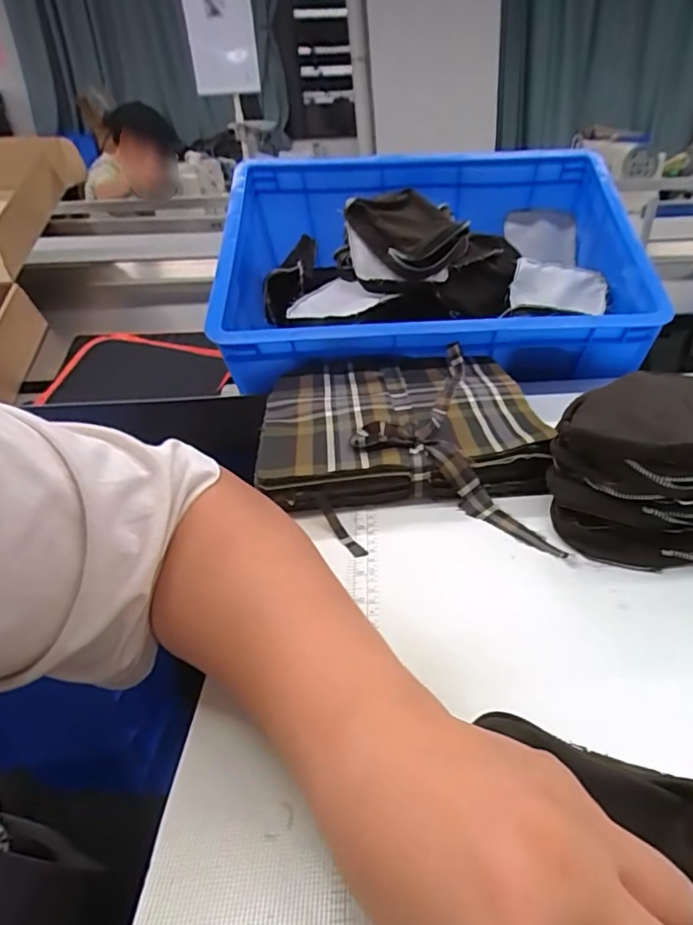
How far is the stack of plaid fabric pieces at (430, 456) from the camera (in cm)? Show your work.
Endpoints: (258, 450), (550, 450)
Physical span: about 27.4 cm
Span in the image = 550 - 258 = 292 px
Focal length: about 520 px
Depth = focal length * physical span / span in the image = 520 * 27.4 / 292 = 48.8 cm
